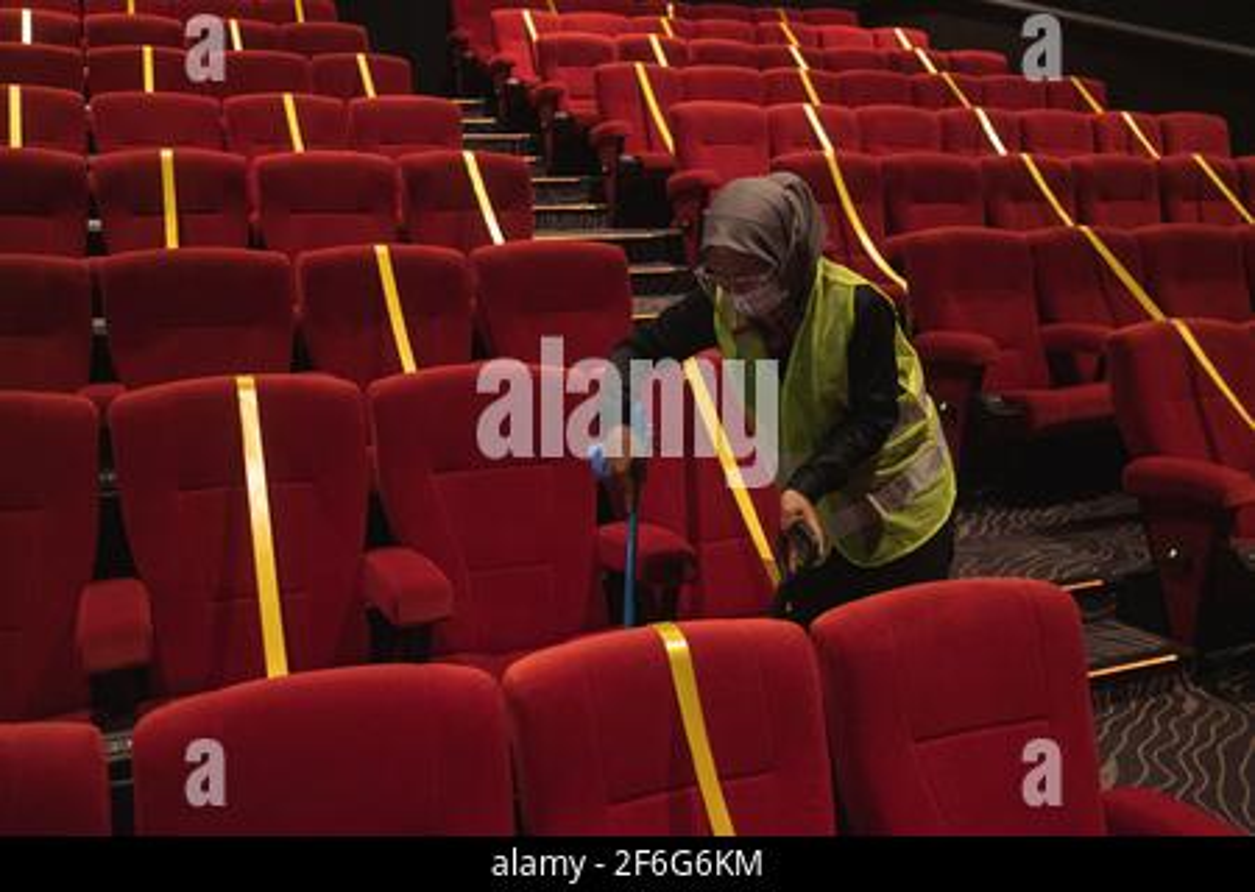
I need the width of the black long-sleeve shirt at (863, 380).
50.0 centimeters
